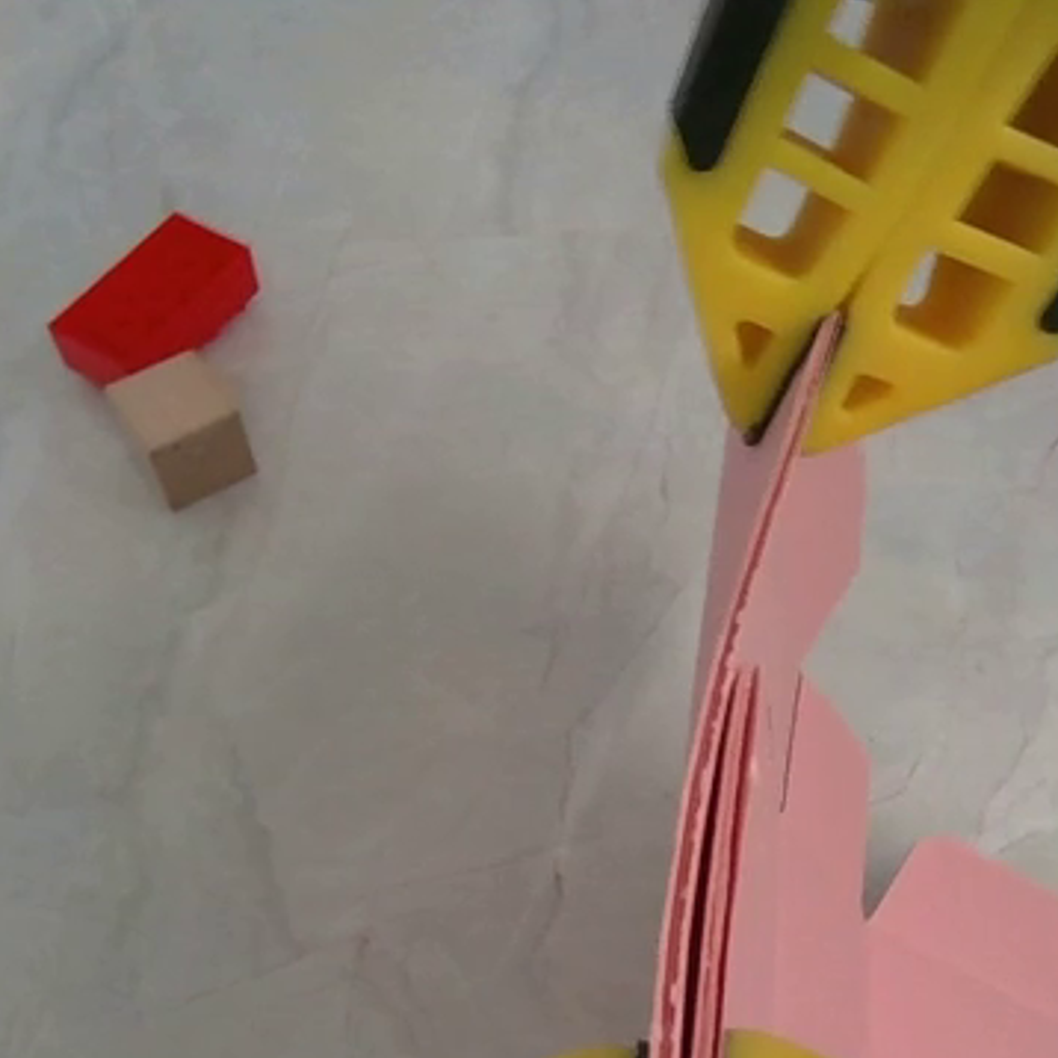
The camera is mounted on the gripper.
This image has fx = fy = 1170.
Operator: Not the length, the width: how wide is the red block @ 181,285?
[A] 0.1 in
[B] 0.7 in
[C] 1.4 in
[D] 0.3 in
Robot: [C] 1.4 in
Operator: What's the range from the camera to the red block @ 181,285?
[A] 26.6 in
[B] 14.9 in
Robot: [B] 14.9 in
Operator: how long is the red block @ 181,285 actually, not in the image
[A] 6.0 in
[B] 2.7 in
[C] 4.0 in
[D] 8.9 in
Robot: [B] 2.7 in
Operator: camera to the small wooden cube @ 181,412 distance pls
[A] 99.1 in
[B] 51.1 in
[C] 13.6 in
[D] 26.4 in
Robot: [C] 13.6 in
Operator: The small wooden cube @ 181,412 less wide than 2.3 in?
[A] No
[B] Yes
Robot: [B] Yes
